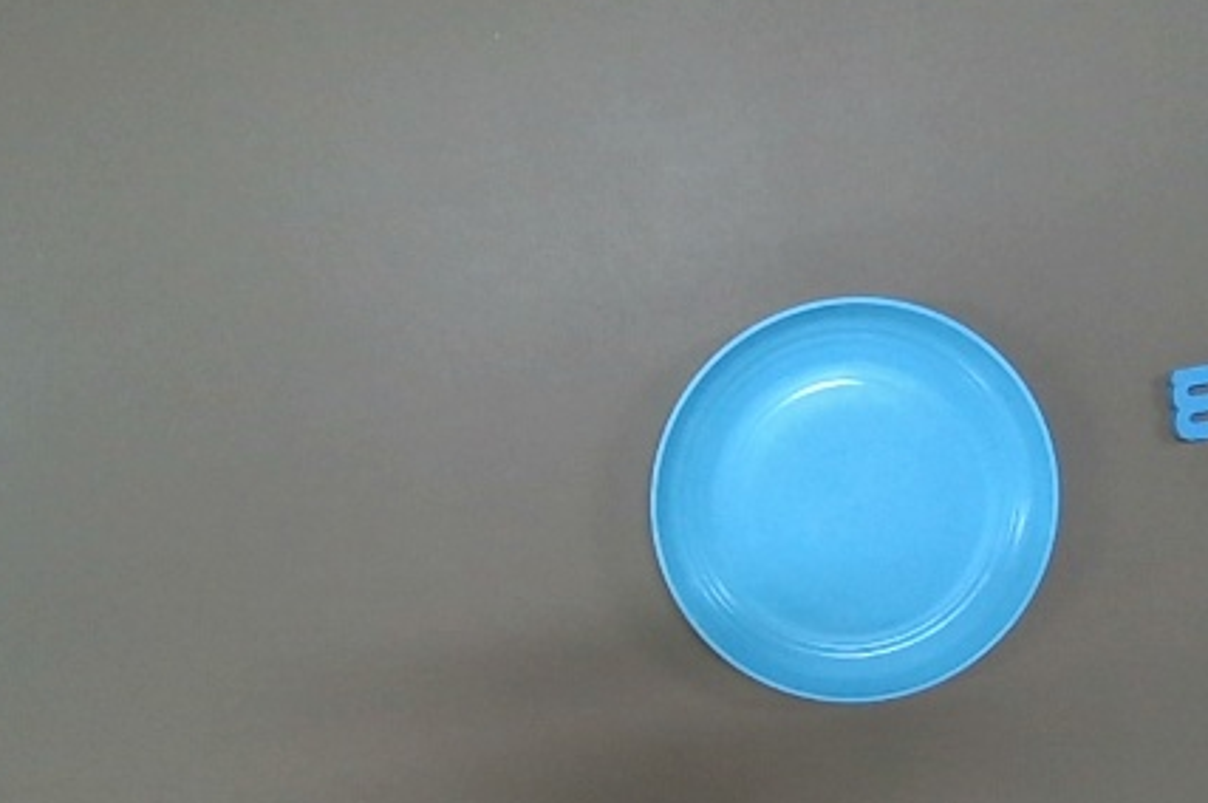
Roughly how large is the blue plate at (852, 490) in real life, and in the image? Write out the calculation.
Physical size ≈ 19.6 cm
Opposite edges: (652, 499), (1056, 499)
Size in pixels = 1056 - 652 = 404 px
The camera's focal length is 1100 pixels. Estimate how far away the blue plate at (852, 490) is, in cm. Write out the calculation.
Distance = focal length · physical size / size in pixels = 1100 · 19.6 / 404 = 53.4 cm
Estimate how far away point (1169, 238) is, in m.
0.539
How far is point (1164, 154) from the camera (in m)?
0.534
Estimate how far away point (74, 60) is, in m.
0.520
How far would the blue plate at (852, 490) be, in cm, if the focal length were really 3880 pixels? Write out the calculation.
Distance = focal length · physical size / size in pixels = 3880 · 19.6 / 404 = 188.2 cm
